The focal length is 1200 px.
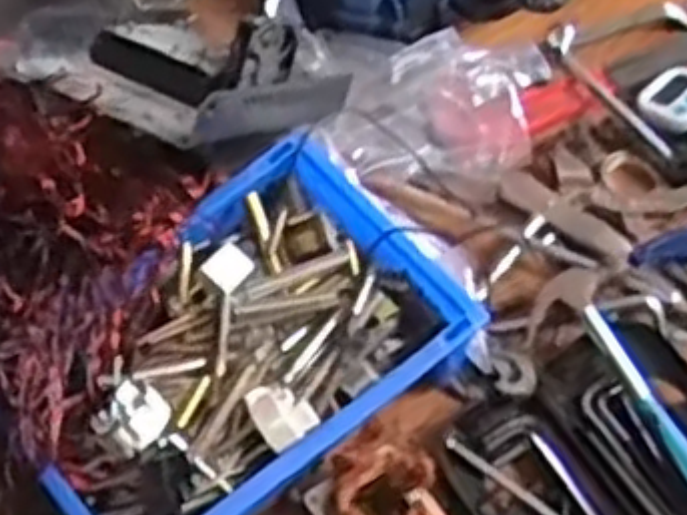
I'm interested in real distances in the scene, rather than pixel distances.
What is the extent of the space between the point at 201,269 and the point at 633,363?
33.1 centimetres

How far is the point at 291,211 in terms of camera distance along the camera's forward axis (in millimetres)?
923

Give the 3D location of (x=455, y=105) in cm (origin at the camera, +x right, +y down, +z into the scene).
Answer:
(9.9, -13.5, 105.6)

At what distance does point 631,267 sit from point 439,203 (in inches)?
6.58

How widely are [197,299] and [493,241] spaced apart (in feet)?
0.90

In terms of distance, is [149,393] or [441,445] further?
[441,445]

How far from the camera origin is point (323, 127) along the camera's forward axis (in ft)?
3.42

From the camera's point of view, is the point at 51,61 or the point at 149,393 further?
the point at 51,61

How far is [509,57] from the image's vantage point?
1.05 meters

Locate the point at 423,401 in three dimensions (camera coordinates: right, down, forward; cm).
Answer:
(6.1, 11.0, 92.8)

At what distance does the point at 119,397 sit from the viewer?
831 mm

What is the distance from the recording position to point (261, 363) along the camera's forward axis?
0.86 m

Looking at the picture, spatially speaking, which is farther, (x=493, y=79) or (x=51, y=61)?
(x=493, y=79)

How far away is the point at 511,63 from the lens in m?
1.05

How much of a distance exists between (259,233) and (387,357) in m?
0.13

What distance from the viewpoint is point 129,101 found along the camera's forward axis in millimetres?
938

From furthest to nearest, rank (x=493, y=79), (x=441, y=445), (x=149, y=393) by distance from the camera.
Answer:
(x=493, y=79) > (x=441, y=445) > (x=149, y=393)

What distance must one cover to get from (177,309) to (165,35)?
0.26 meters

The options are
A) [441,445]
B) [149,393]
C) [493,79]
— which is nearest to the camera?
[149,393]

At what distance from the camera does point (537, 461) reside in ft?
2.94

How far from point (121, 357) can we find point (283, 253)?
147 mm

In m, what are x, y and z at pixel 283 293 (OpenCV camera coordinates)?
(-0.045, 0.027, 0.905)

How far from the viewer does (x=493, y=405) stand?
91.1 centimetres
